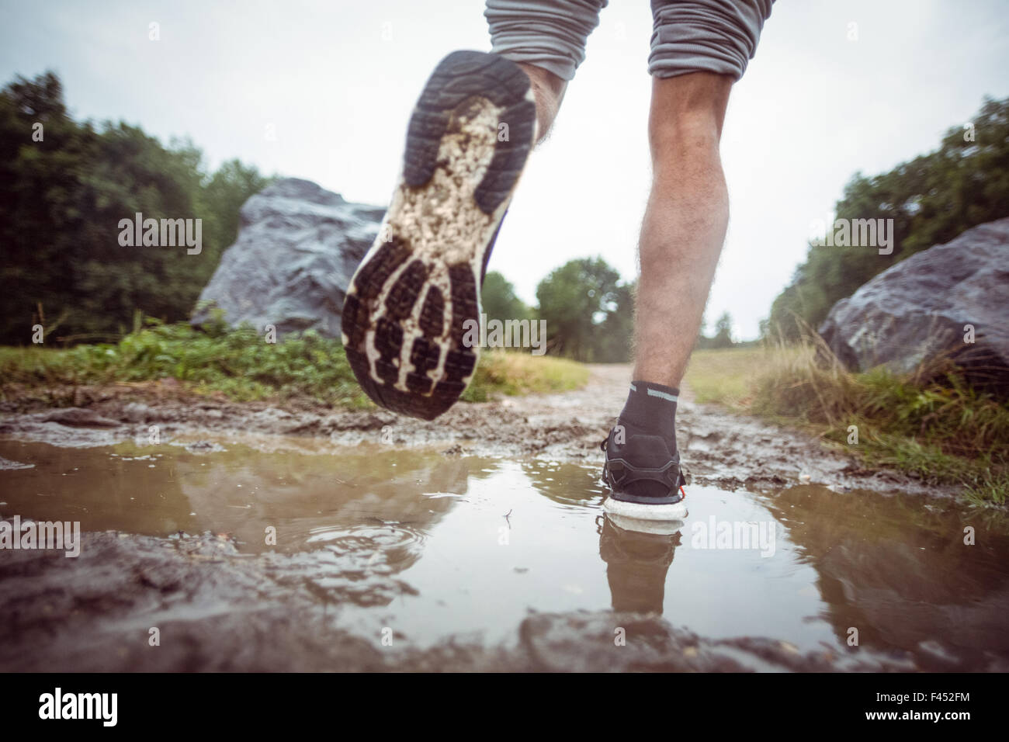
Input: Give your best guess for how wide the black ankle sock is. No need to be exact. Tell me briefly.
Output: Width-wise, the black ankle sock comes in at 0.08 m.
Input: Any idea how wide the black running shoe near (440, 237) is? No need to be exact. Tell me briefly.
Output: In reality, the black running shoe near (440, 237) is 0.10 m wide.
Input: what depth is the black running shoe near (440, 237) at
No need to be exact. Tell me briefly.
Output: The black running shoe near (440, 237) is at a depth of 0.54 m.
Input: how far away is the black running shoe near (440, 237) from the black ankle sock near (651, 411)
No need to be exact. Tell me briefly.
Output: The black ankle sock near (651, 411) and the black running shoe near (440, 237) are 0.27 m apart.
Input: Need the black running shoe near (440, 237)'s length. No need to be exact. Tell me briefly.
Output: The maximum extent of the black running shoe near (440, 237) is roughly 0.34 m.
